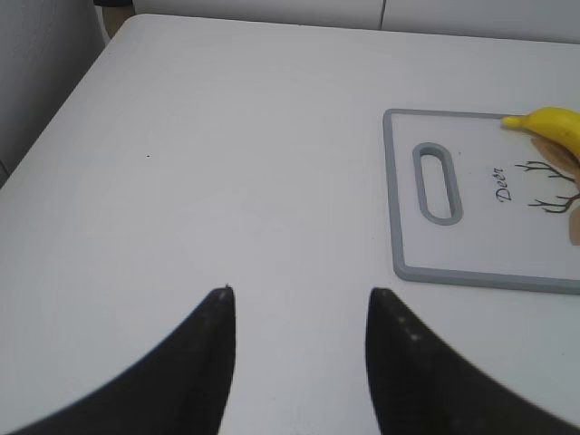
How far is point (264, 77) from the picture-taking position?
580 mm

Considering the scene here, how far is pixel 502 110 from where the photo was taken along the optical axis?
21.12 inches

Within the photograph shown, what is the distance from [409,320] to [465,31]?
682 mm

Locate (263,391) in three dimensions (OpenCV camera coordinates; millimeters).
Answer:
(-21, 137, 328)

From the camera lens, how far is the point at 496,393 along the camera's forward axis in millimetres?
73

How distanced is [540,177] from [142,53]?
0.518 metres

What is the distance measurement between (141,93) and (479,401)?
1.838ft

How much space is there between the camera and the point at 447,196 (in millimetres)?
447

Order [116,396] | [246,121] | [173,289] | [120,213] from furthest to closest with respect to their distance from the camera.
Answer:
[246,121] → [120,213] → [173,289] → [116,396]

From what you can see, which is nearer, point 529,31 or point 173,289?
point 173,289

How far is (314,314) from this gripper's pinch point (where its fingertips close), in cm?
25.4

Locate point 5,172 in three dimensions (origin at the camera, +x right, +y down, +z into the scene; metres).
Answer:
(-0.338, -0.037, 0.530)

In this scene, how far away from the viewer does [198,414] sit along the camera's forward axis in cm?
8.1

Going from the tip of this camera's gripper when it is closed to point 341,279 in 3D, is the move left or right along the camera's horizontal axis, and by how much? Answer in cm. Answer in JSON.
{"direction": "right", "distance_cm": 4.0}

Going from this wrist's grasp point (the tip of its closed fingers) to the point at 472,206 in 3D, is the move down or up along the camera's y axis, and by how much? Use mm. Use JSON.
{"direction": "up", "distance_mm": 30}

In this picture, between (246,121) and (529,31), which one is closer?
(246,121)

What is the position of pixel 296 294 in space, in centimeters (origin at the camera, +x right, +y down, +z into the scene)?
(0.4, 7.7, 37.8)

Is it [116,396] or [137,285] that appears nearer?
[116,396]

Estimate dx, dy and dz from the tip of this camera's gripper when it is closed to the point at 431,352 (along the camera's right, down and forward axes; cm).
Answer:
(2.4, -0.4, -3.5)

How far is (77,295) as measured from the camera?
378 millimetres

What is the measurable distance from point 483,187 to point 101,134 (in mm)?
418

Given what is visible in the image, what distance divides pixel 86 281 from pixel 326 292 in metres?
0.207

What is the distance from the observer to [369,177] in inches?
18.37

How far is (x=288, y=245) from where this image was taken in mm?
411

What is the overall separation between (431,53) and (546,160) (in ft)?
0.743

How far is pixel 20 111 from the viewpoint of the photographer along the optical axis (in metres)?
0.552

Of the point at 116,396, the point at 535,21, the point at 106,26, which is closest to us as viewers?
the point at 116,396
